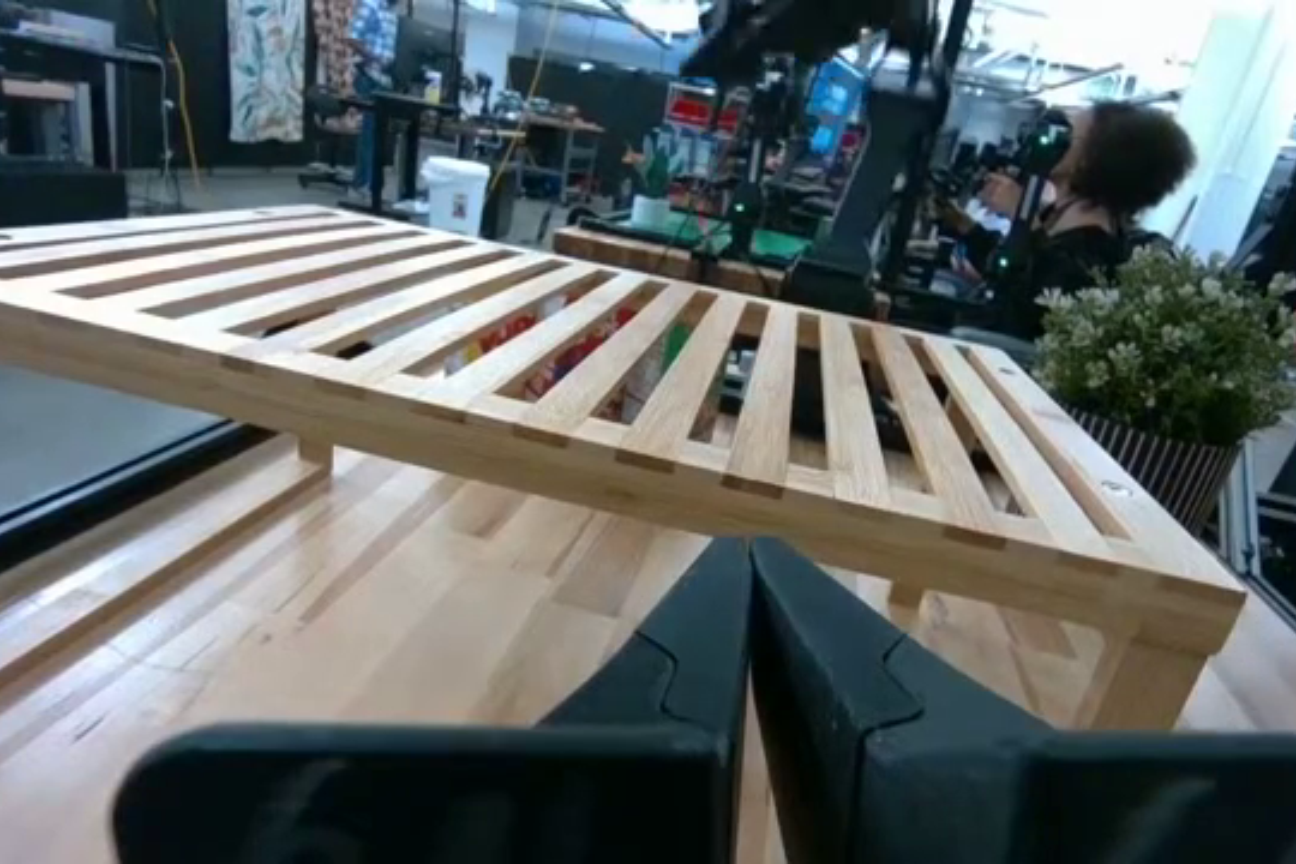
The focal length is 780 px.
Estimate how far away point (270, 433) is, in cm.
54.0
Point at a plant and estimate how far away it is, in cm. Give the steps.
Pixel: (1167, 346)
Endpoints: (1162, 434), (1173, 255)
Apparent size = sqrt((1173 - 1162)^2 + (434 - 255)^2) = 179 px
Real size: about 12.9 cm
Distance = focal length * real size / apparent size = 780 * 12.9 / 179 = 56.2 cm
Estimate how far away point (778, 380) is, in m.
0.274
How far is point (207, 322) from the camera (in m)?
0.227
